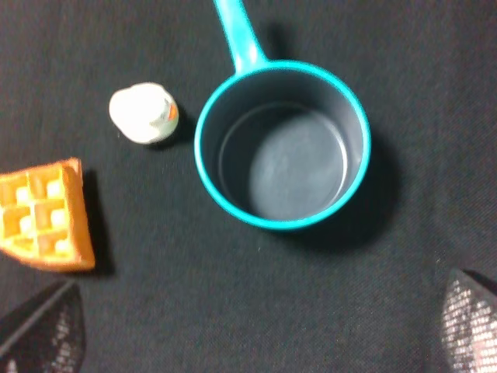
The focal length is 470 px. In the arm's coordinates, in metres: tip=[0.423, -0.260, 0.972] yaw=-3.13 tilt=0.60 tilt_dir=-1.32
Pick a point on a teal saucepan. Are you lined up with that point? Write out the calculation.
Teal saucepan: pixel (283, 148)
Where the gripper would land if lowered straight down: (293, 286)
Offset right in the image ≈ -0.005 m
Offset up in the image ≈ 0.102 m
Image right, in the arm's axes = (cos(yaw), sin(yaw)) = (cos(-3.13), sin(-3.13)) = (-1.000, -0.012)
Image up, in the arm's axes = (-sin(yaw), cos(yaw)) = (0.012, -1.000)
Move = offset right × image right + offset up × image up = -0.005 × (-1.000, -0.012) + 0.102 × (0.012, -1.000) = (0.006, -0.102) m
New position = tip + move = (0.423, -0.260) + (0.006, -0.102) = (0.429, -0.362) m
Length of the move = √(0.006² + (-0.102)²) = 0.102 m
Lined up (within 0.02 m)? 0.102 ≥ 0.02, so no
